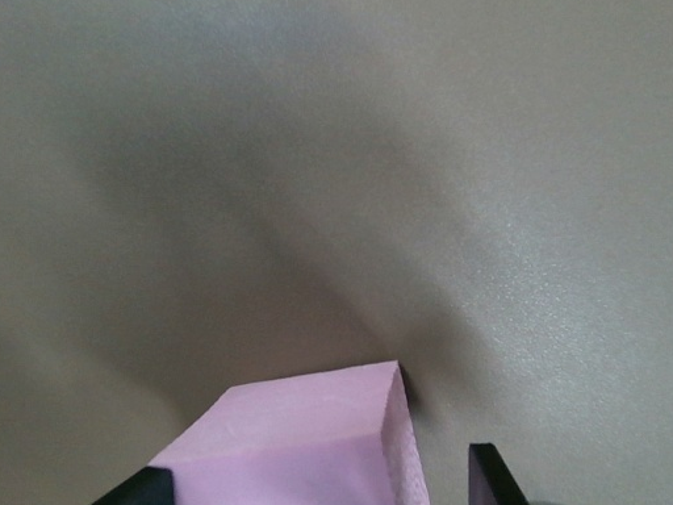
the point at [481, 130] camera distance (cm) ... 17
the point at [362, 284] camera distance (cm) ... 18
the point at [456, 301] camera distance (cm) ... 18
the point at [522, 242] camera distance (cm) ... 17
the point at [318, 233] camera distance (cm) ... 18
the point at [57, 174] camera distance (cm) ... 19
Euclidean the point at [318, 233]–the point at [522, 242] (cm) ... 7
